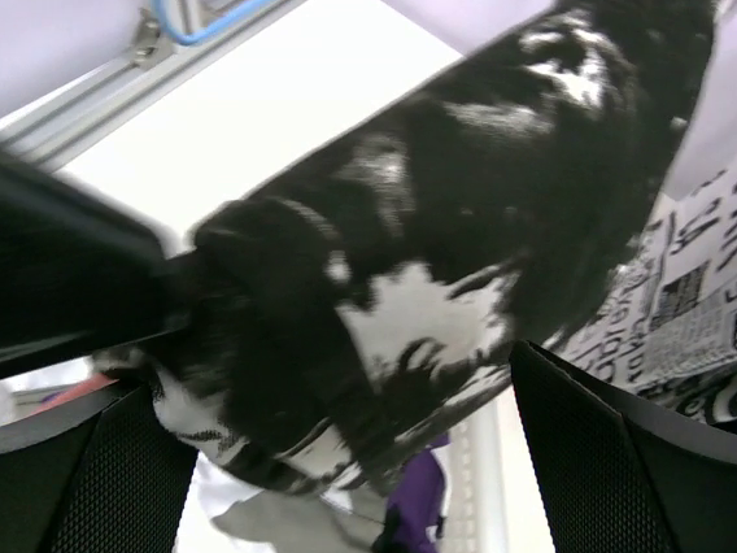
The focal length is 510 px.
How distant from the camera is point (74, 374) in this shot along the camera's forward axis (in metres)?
0.339

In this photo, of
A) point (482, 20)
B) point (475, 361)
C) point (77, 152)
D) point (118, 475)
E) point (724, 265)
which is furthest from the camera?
point (482, 20)

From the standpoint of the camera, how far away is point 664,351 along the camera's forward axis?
297mm

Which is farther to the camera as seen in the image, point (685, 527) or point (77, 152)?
point (77, 152)

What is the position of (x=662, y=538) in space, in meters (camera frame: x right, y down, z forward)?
(0.045, 0.040, 0.075)

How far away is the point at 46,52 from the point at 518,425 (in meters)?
0.594

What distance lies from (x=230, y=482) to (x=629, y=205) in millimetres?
296

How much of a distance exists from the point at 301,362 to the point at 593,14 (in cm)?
12.9

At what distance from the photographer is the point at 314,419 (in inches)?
4.63

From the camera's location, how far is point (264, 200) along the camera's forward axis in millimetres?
109

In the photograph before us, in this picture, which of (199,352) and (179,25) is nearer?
(199,352)

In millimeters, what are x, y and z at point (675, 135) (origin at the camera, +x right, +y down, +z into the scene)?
(99, -45, 163)

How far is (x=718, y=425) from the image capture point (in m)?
0.261

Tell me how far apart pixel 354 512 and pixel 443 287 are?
0.252 meters

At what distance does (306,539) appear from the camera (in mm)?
316

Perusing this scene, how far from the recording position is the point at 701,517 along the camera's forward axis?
0.066 meters

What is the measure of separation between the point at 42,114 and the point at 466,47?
0.499 metres

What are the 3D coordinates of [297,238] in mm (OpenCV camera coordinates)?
(-15, -8, 106)

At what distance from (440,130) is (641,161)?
0.243ft

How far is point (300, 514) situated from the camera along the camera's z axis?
32.3cm

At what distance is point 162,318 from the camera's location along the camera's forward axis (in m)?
0.076

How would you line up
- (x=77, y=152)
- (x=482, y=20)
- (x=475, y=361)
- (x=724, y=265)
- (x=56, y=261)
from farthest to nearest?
1. (x=482, y=20)
2. (x=77, y=152)
3. (x=724, y=265)
4. (x=475, y=361)
5. (x=56, y=261)

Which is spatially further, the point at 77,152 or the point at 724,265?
the point at 77,152
